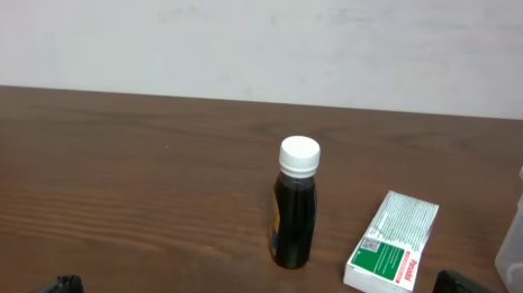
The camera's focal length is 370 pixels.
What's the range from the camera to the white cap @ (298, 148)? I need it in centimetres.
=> Maybe 26.7 centimetres.
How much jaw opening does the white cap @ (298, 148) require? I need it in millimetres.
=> About 28 millimetres across.
